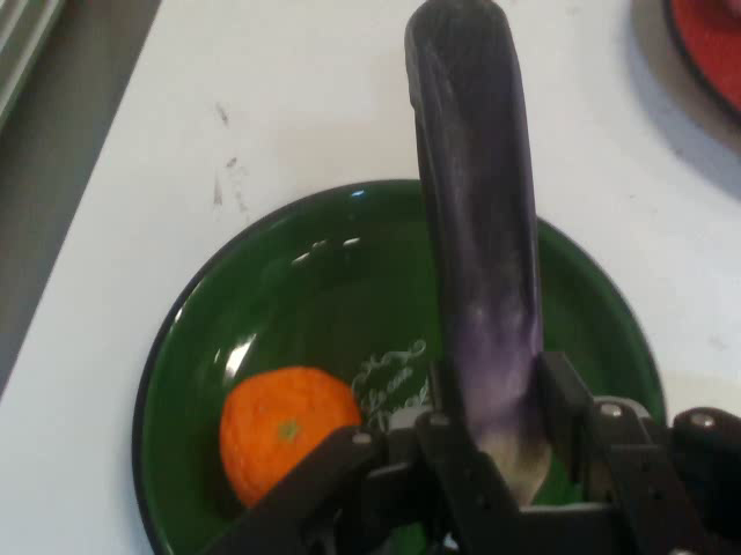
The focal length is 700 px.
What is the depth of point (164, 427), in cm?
30.1
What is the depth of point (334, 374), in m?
0.331
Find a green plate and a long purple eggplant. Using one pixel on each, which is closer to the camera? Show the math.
Green plate: pixel (325, 283), depth ≈ 34.7 cm
Long purple eggplant: pixel (461, 58), depth ≈ 18.3 cm
Depths: 18.3 < 34.7
Closer to the camera: long purple eggplant
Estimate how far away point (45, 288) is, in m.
0.361
